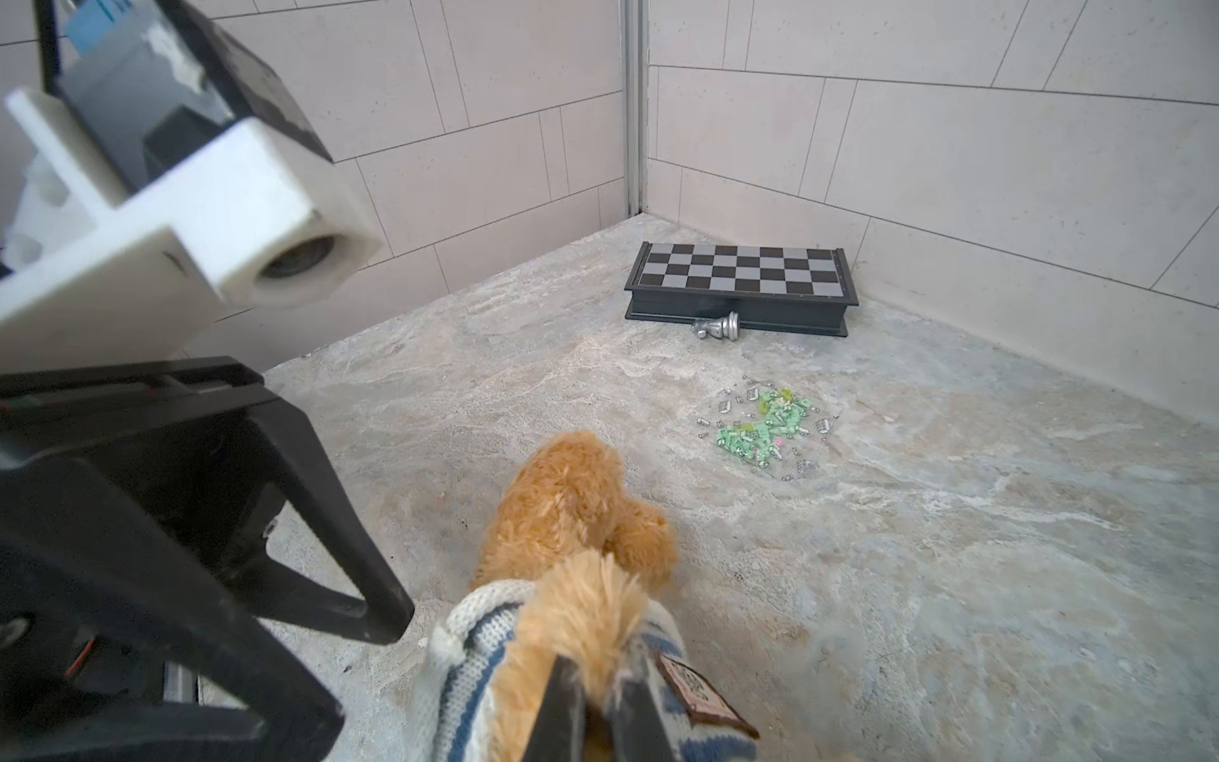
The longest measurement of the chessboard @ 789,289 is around 24.8 cm.
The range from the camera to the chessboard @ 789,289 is 47.4 cm.
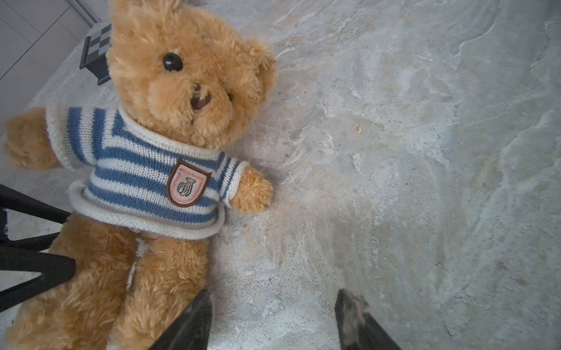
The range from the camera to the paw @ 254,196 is 20.3 cm.
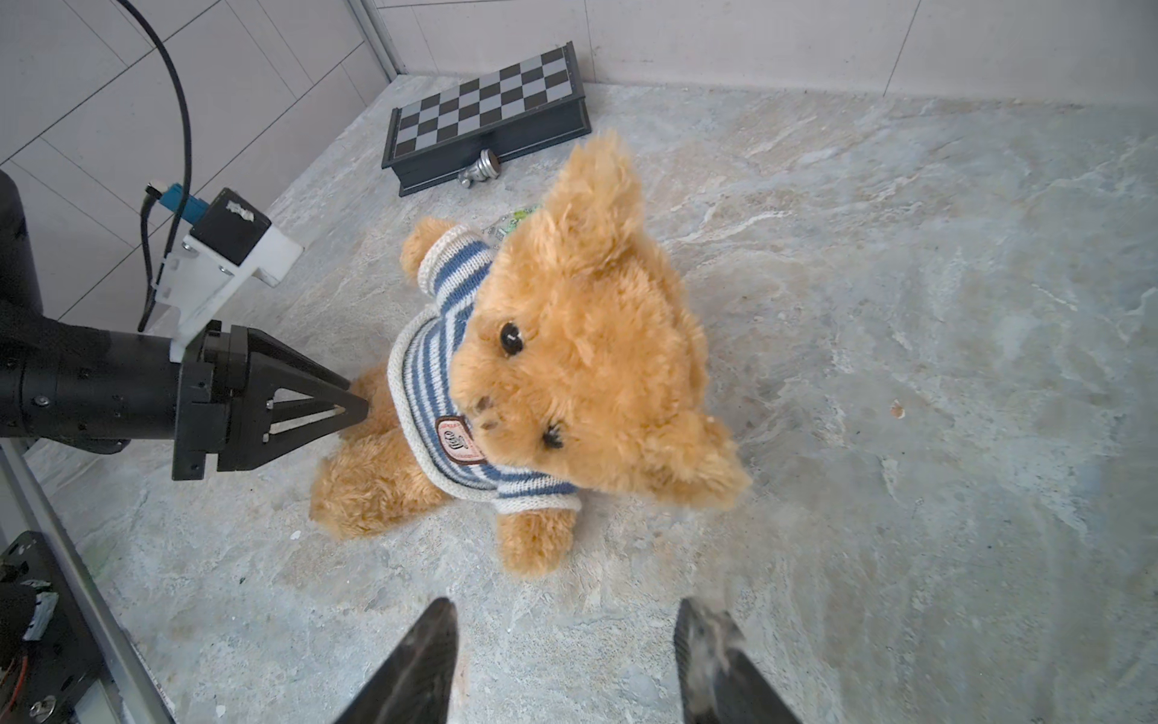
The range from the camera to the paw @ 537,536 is 23.3 cm.
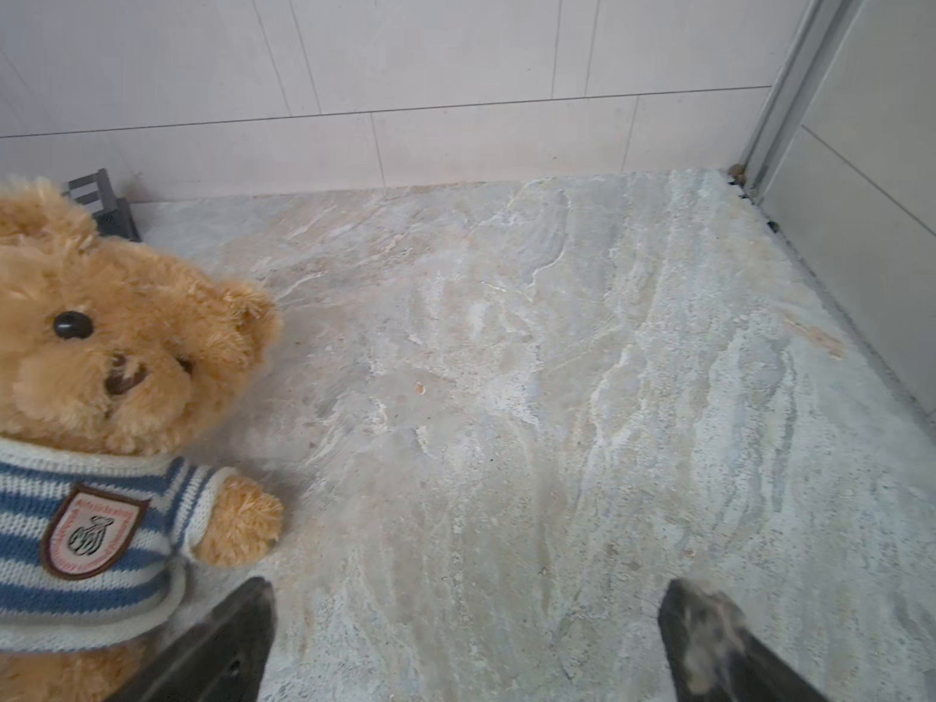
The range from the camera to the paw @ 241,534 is 22.8 cm.
